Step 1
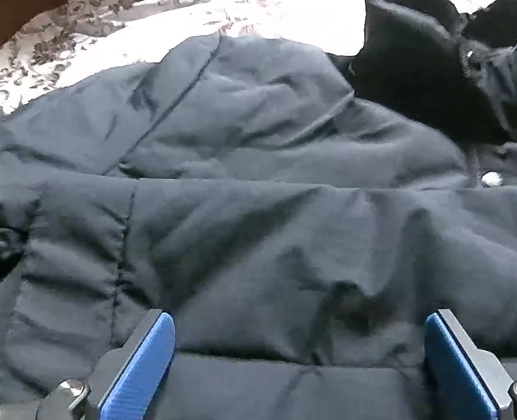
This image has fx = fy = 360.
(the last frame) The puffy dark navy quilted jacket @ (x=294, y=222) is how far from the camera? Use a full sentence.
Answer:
The camera sees the puffy dark navy quilted jacket @ (x=294, y=222) at a depth of 0.136 m.
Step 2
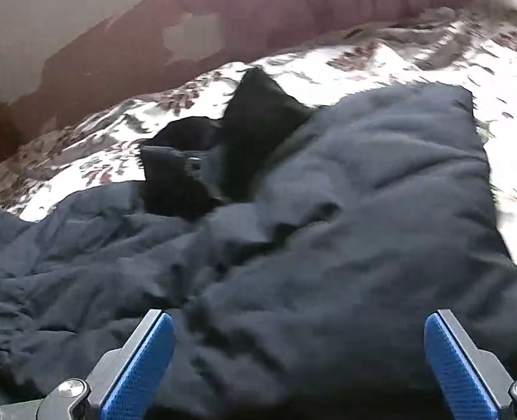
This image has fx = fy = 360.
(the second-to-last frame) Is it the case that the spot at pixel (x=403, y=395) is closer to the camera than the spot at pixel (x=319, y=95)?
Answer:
Yep
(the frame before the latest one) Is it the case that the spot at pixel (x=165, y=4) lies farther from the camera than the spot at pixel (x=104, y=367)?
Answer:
Yep
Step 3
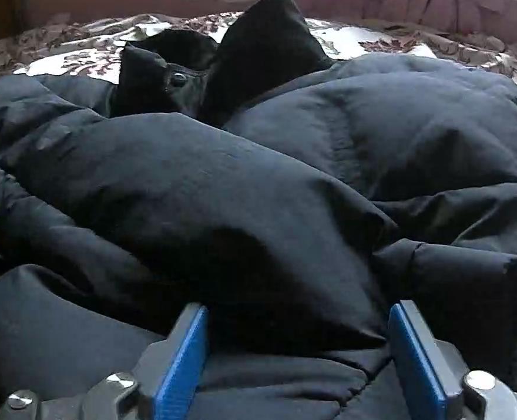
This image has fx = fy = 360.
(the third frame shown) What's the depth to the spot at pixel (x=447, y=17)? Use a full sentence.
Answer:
The spot at pixel (x=447, y=17) is at a depth of 0.787 m.
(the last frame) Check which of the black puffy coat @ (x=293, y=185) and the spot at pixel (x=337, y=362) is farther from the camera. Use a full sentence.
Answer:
Of the black puffy coat @ (x=293, y=185) and the spot at pixel (x=337, y=362), the one sitting further away is the black puffy coat @ (x=293, y=185).
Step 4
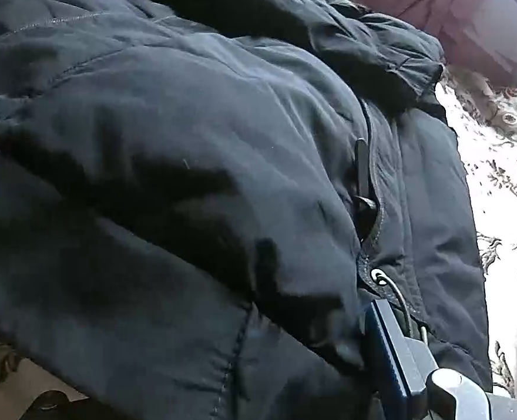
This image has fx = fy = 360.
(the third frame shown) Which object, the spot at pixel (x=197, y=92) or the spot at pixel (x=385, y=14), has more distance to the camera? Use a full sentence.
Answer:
Of the spot at pixel (x=197, y=92) and the spot at pixel (x=385, y=14), the camera is farther from the spot at pixel (x=385, y=14).
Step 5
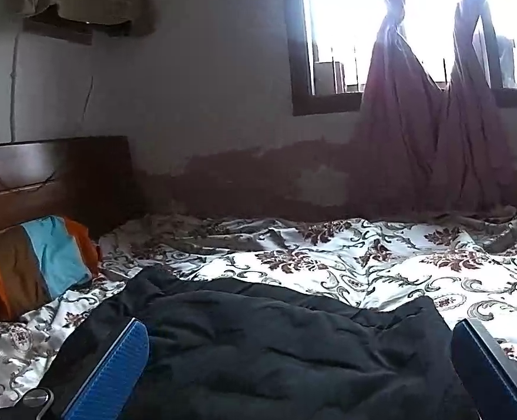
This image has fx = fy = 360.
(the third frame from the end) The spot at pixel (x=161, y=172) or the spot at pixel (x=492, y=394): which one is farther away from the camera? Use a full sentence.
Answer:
Of the spot at pixel (x=161, y=172) and the spot at pixel (x=492, y=394), the camera is farther from the spot at pixel (x=161, y=172).
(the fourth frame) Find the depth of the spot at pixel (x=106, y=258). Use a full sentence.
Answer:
The distance between the lens and the spot at pixel (x=106, y=258) is 0.091 m.
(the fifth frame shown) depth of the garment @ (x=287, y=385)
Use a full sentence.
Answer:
The range from the camera to the garment @ (x=287, y=385) is 0.339 m.
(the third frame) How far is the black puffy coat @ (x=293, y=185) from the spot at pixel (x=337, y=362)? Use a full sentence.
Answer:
From the black puffy coat @ (x=293, y=185) to the spot at pixel (x=337, y=362) it is 0.061 m.
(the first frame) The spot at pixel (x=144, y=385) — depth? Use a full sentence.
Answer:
Seen from the camera, the spot at pixel (x=144, y=385) lies at a depth of 0.091 m.
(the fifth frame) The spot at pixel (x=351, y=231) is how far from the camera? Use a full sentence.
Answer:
Along the camera's viewing axis, the spot at pixel (x=351, y=231) is 1.140 m out.
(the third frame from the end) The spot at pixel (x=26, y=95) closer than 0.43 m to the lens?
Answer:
Yep
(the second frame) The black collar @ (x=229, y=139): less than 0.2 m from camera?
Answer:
Nope
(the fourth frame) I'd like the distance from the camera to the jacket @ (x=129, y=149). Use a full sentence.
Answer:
Seen from the camera, the jacket @ (x=129, y=149) lies at a depth of 0.099 m.
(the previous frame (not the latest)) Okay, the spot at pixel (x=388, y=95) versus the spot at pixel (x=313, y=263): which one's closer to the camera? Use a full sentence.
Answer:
In the depth comparison of the spot at pixel (x=388, y=95) and the spot at pixel (x=313, y=263), the closer one is the spot at pixel (x=313, y=263).
